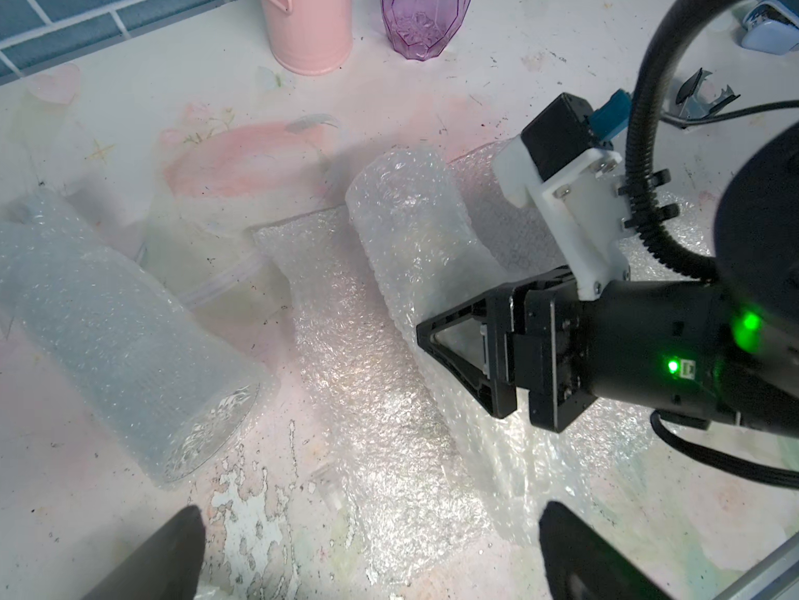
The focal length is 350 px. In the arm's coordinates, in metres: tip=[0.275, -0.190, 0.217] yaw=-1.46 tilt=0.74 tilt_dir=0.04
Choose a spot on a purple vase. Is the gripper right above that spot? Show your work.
Purple vase: at (408, 2)
Spot straight below the gripper: (358, 443)
Gap right in the image ≈ 0.047 m
Gap up in the image ≈ 0.385 m
Image right, in the arm's axes = (cos(yaw), sin(yaw)) = (cos(-1.46), sin(-1.46)) = (0.111, -0.994)
Image up, in the arm's axes = (-sin(yaw), cos(yaw)) = (0.994, 0.111)
Move = gap right × image right + gap up × image up = 0.047 × (0.111, -0.994) + 0.385 × (0.994, 0.111) = (0.388, -0.004) m
Target = tip + move = (0.275, -0.190) + (0.388, -0.004) = (0.663, -0.194) m
Length of the move = √(0.388² + (-0.004)²) = 0.388 m
Lined up (within 0.02 m)? 0.388 ≥ 0.02, so no
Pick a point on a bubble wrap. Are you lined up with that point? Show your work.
Bubble wrap: at (415, 503)
Spot straight below the gripper: (358, 443)
Gap right in the image ≈ 0.047 m
Gap up in the image ≈ -0.045 m
Image right, in the arm's axes = (cos(yaw), sin(yaw)) = (cos(-1.46), sin(-1.46)) = (0.111, -0.994)
Image up, in the arm's axes = (-sin(yaw), cos(yaw)) = (0.994, 0.111)
Move = gap right × image right + gap up × image up = 0.047 × (0.111, -0.994) + (-0.045) × (0.994, 0.111) = (-0.040, -0.052) m
Target = tip + move = (0.275, -0.190) + (-0.040, -0.052) = (0.235, -0.242) m
Length of the move = √((-0.040)² + (-0.052)²) = 0.066 m
Lined up (within 0.02 m)? 0.066 ≥ 0.02, so no
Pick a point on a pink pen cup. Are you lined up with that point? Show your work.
Pink pen cup: at (305, 4)
Spot straight below the gripper: (358, 443)
Gap right in the image ≈ -0.050 m
Gap up in the image ≈ 0.355 m
Image right, in the arm's axes = (cos(yaw), sin(yaw)) = (cos(-1.46), sin(-1.46)) = (0.111, -0.994)
Image up, in the arm's axes = (-sin(yaw), cos(yaw)) = (0.994, 0.111)
Move = gap right × image right + gap up × image up = -0.050 × (0.111, -0.994) + 0.355 × (0.994, 0.111) = (0.347, 0.089) m
Target = tip + move = (0.275, -0.190) + (0.347, 0.089) = (0.622, -0.101) m
Length of the move = √(0.347² + 0.089²) = 0.358 m
Lined up (within 0.02 m)? 0.358 ≥ 0.02, so no
